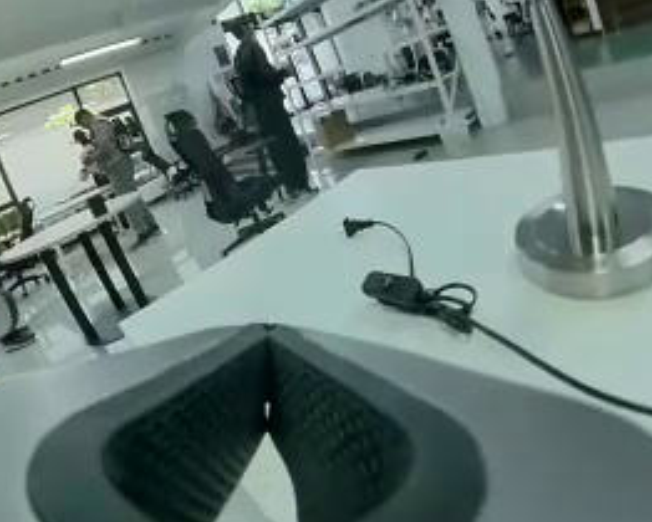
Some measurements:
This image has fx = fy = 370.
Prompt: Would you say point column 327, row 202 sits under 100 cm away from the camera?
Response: Yes.

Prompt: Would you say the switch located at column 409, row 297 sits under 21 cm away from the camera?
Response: No.

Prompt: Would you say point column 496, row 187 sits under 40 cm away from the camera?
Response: No.

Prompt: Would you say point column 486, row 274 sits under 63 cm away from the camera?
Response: Yes.

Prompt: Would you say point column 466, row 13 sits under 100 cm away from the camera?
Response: No.

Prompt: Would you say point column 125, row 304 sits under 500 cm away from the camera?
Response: Yes.

